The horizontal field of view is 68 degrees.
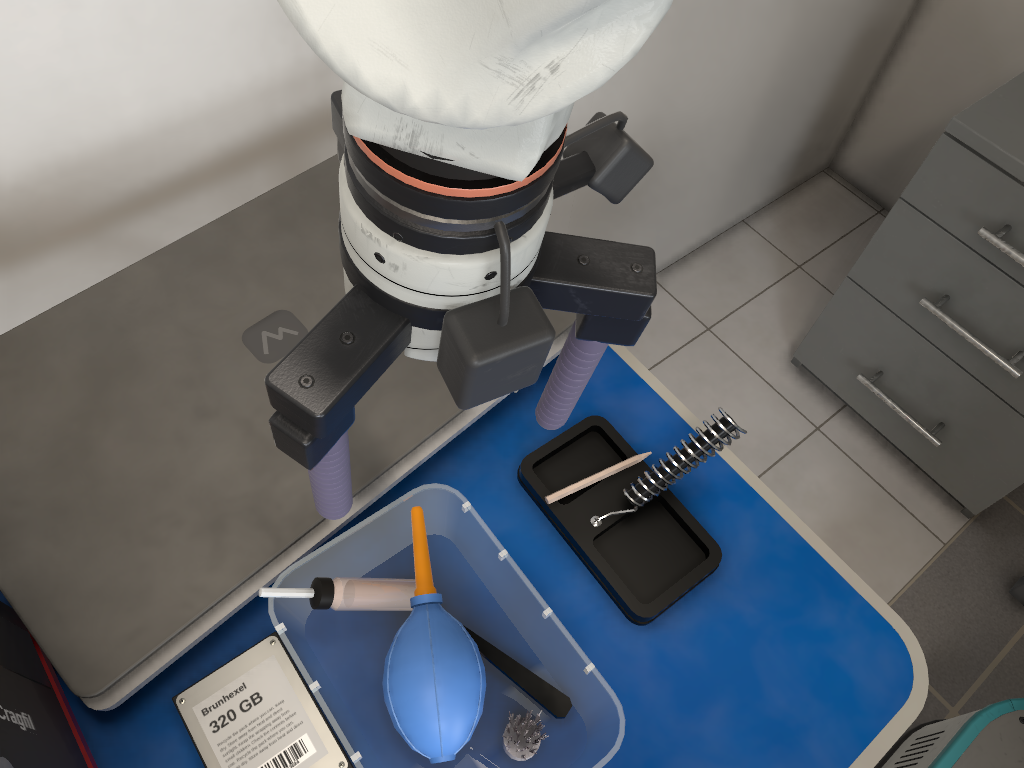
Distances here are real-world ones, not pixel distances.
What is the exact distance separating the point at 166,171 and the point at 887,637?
70.2 centimetres

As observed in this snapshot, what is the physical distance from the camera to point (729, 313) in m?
1.583

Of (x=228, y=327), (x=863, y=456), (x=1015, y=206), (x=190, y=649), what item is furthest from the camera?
(x=863, y=456)

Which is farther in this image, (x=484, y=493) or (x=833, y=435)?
(x=833, y=435)

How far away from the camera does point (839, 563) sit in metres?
0.553

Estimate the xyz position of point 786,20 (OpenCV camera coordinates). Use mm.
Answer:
(441, -583, 1222)

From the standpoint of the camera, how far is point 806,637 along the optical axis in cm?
52.3

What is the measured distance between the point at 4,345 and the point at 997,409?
1287 mm

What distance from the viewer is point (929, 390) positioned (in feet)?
4.157

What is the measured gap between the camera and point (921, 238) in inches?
44.86

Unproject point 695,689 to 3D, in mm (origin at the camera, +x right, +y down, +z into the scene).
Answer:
(120, 200, 499)

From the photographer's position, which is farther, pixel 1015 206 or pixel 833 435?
pixel 833 435

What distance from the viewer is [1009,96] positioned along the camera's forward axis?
1.049 metres

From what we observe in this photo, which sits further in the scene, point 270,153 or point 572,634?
point 270,153

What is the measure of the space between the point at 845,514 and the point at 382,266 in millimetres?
1313

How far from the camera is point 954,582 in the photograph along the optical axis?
129.8 cm

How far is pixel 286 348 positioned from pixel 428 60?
1.411ft

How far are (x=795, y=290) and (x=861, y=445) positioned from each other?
0.376 metres

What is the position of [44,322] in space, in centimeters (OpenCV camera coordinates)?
(-32.7, -4.3, 53.3)

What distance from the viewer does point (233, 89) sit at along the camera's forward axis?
0.677 m

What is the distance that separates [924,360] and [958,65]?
0.677 m

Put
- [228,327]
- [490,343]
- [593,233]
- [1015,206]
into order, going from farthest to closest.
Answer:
[593,233] > [1015,206] > [228,327] > [490,343]

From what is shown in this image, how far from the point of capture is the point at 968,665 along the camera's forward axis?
4.015 feet
